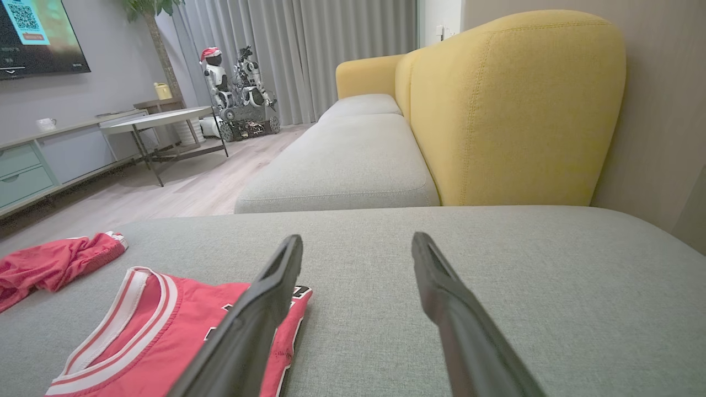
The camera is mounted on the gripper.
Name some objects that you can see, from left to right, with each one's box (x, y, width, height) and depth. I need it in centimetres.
- yellow gray sofa: [0, 53, 706, 344]; 27.5 cm
- red jersey: [46, 267, 266, 130]; 26.4 cm
- white coffee table: [103, 106, 125, 81]; 267.7 cm
- yellow container: [154, 83, 18, 17]; 277.3 cm
- gray curtain: [175, 0, 242, 125]; 341.3 cm
- humanoid robot: [200, 46, 79, 95]; 334.7 cm
- yellow gray sofa: [236, 10, 389, 203]; 50.6 cm

